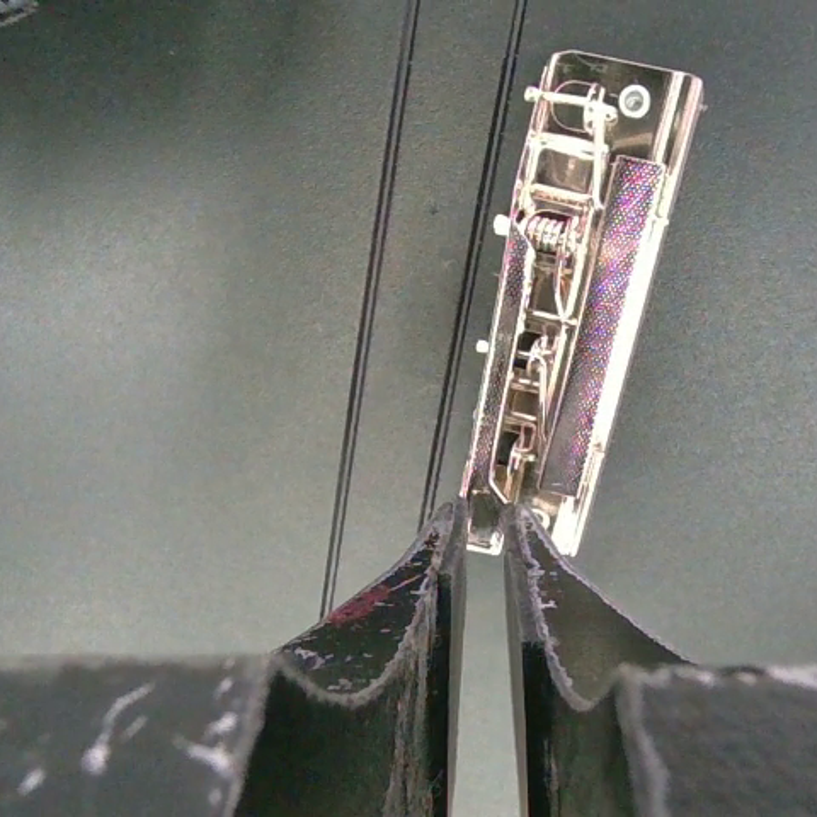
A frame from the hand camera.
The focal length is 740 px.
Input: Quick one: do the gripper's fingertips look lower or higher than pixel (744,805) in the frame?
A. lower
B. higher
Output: B
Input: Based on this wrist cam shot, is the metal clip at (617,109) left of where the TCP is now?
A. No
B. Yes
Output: A
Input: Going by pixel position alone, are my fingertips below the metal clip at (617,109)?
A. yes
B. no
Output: A
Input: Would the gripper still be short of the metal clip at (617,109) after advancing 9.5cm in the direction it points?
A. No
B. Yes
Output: A
